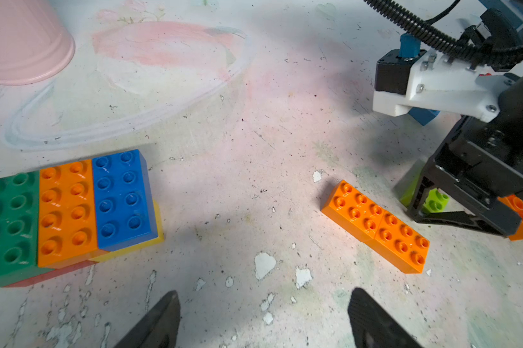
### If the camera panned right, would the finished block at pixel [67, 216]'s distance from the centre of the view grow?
Yes

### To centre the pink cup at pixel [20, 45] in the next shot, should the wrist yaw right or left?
Left

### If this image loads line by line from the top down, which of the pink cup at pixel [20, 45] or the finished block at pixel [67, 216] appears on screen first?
The pink cup

